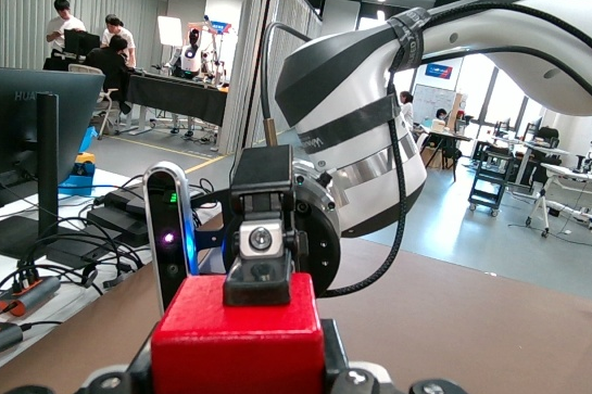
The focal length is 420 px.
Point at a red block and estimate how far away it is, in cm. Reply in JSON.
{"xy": [239, 368], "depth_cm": 11.8}
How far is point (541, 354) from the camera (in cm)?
87.7
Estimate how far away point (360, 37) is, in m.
0.382
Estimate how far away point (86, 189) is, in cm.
131.2
